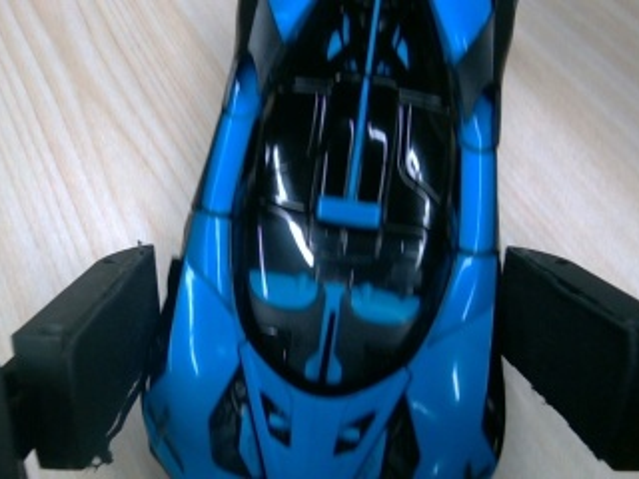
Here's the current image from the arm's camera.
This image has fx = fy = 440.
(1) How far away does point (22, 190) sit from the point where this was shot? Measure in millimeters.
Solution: 112
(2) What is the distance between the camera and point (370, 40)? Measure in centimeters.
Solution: 7.9
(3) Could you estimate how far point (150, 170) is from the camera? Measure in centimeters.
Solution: 11.6
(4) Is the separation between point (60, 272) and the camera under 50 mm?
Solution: No
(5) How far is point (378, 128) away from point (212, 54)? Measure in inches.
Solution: 3.0
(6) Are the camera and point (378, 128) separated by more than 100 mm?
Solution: No
